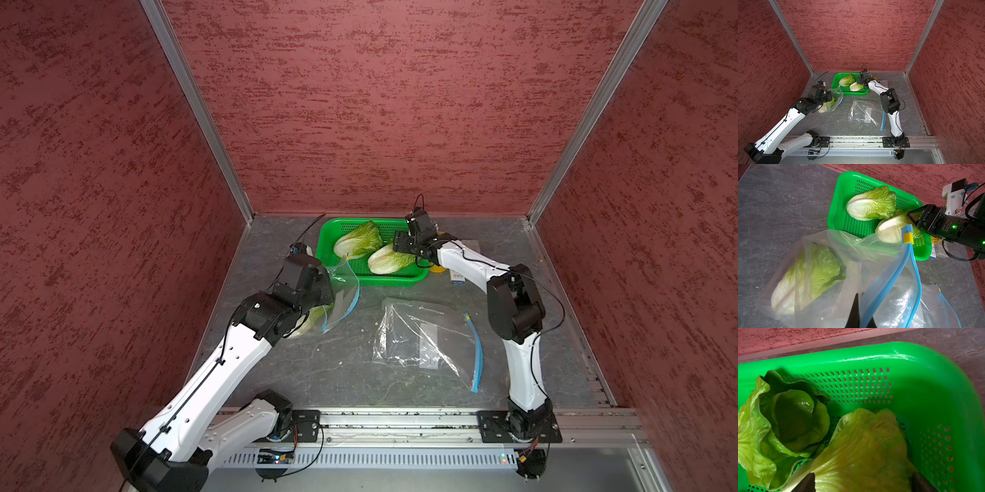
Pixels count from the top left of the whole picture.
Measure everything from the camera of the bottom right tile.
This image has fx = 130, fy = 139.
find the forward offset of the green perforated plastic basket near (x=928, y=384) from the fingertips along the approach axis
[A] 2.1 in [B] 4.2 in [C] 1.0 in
[A]
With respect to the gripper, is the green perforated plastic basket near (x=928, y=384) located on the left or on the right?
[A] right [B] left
[A]
